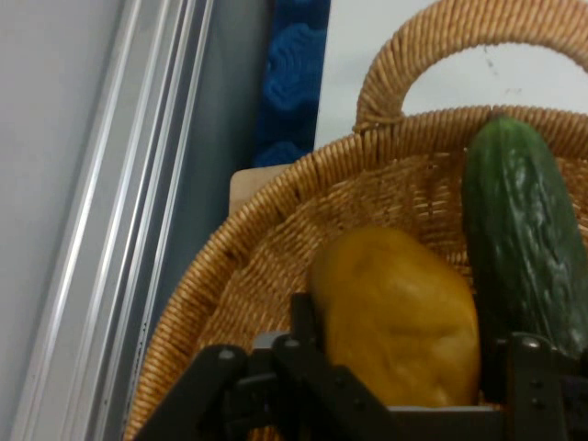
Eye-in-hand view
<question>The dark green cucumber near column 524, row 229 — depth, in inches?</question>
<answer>7.5 inches</answer>
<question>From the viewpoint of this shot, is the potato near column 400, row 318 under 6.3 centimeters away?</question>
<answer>No</answer>
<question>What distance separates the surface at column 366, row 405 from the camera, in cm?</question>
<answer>10.4 centimeters</answer>
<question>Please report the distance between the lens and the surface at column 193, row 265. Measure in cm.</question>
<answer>23.6 centimeters</answer>
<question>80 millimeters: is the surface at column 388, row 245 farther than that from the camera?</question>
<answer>Yes</answer>
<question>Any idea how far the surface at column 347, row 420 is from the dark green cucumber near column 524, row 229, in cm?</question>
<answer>11.8 centimeters</answer>
